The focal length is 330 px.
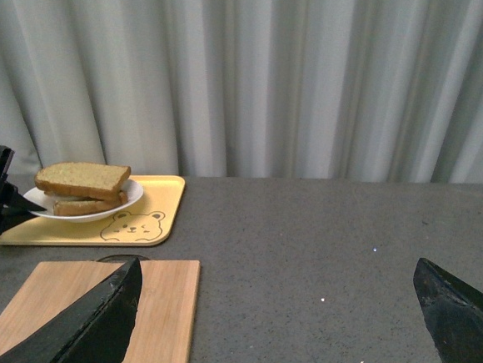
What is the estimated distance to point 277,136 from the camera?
0.727m

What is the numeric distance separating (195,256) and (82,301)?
0.450 meters

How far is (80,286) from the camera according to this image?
1.480 feet

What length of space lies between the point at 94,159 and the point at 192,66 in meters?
0.304

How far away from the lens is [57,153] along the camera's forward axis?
73.1 cm

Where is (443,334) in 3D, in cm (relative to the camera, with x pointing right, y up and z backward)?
(5.3, -4.0, -8.5)

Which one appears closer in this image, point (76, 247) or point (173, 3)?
point (76, 247)

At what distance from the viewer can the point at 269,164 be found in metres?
0.748

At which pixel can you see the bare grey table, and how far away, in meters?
[327,238], 0.551 meters

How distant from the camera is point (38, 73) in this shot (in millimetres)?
623

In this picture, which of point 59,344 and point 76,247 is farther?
point 76,247

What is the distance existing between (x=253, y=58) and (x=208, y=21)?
10.6 cm

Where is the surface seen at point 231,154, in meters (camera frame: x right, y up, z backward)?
(-0.022, 0.061, -0.770)

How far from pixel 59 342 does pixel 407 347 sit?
16.48 inches

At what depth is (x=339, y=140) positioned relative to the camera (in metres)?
0.714

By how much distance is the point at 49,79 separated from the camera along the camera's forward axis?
630 millimetres

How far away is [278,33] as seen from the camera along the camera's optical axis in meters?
0.619

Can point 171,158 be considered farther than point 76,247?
Yes
